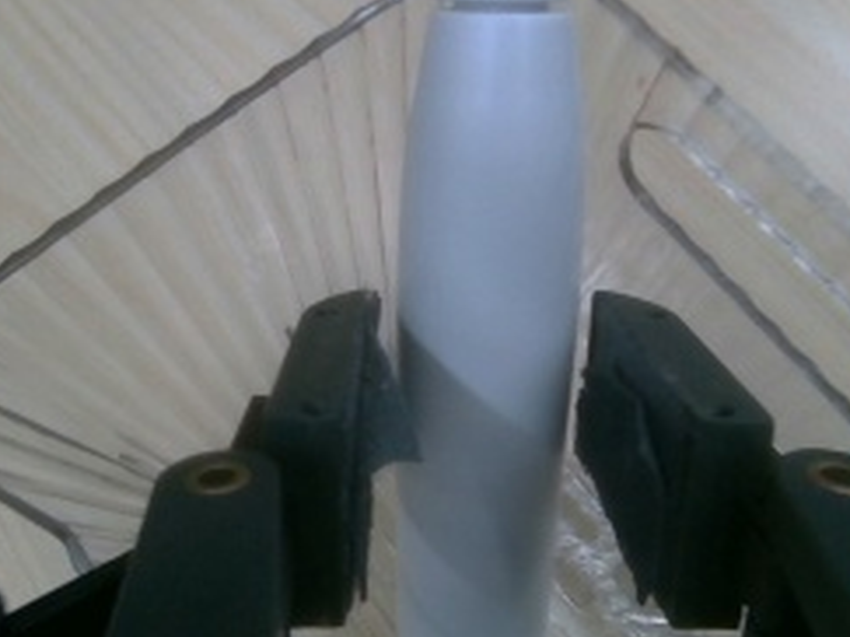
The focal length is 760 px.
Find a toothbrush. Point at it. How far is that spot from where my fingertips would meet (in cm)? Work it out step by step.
Where the fingertips would meet: pixel (471, 359), depth: about 11.2 cm
Toothbrush: pixel (491, 176), depth: about 8.0 cm
Ahead = object depth - fingertip depth = 8.0 - 11.2 = -3.2 cm
Right of the fingertips: about 0.0 cm
Down from the fingertips: about -2.1 cm
Distance = sqrt(ahead^2 + right^2 + down^2) = sqrt((-3.2)^2 + 0.0^2 + (-2.1)^2) = 3.8 cm
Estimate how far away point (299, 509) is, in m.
0.073
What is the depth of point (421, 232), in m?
0.085
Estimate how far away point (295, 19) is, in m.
0.219
